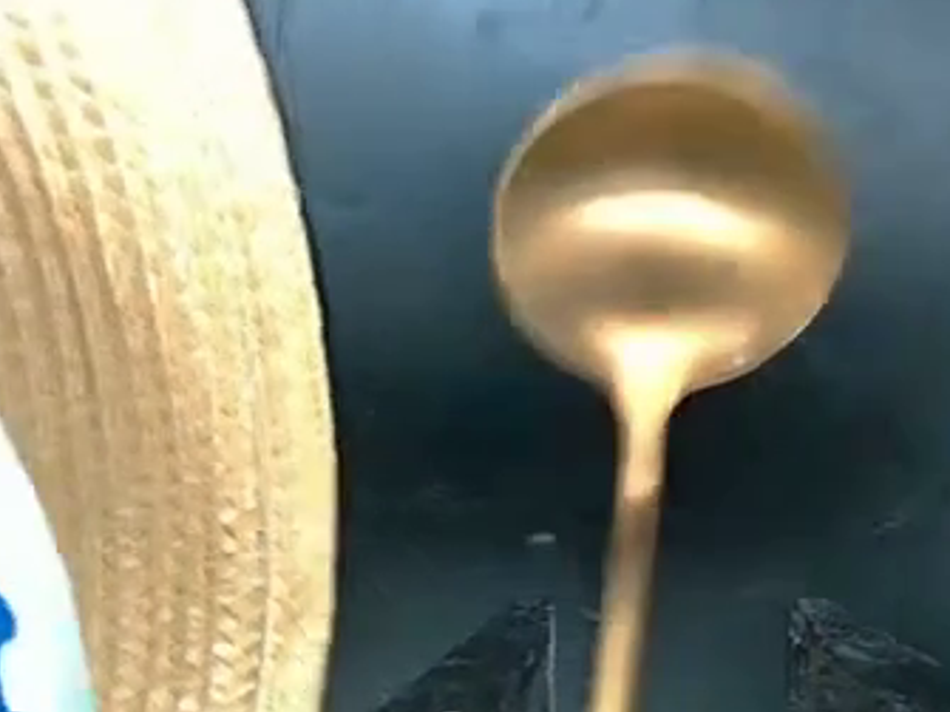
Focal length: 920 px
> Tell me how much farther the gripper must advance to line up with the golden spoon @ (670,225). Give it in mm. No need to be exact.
20 mm
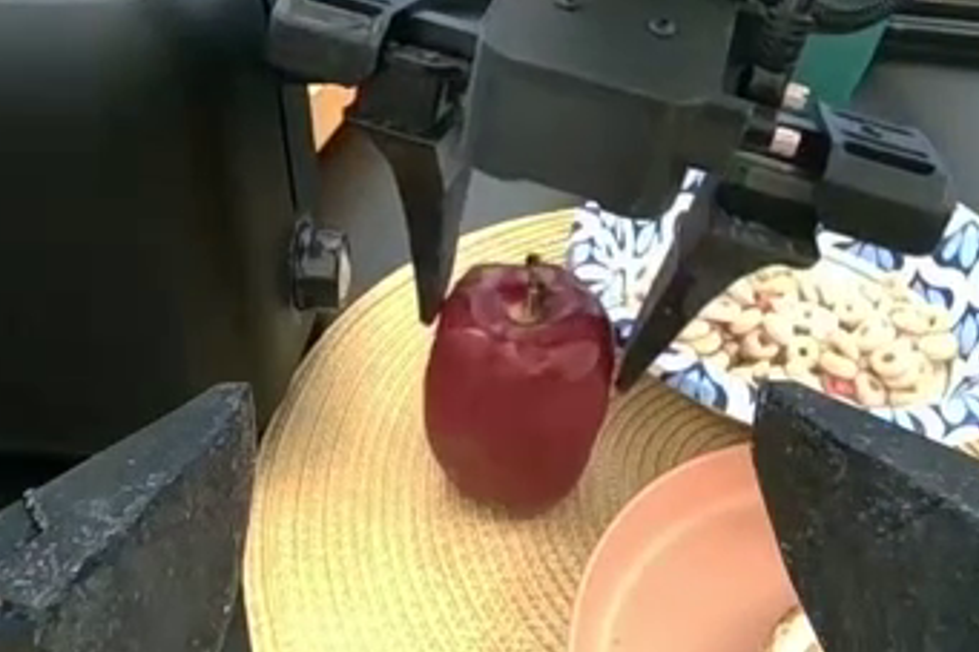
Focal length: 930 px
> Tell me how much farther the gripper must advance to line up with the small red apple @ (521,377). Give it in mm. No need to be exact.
152 mm
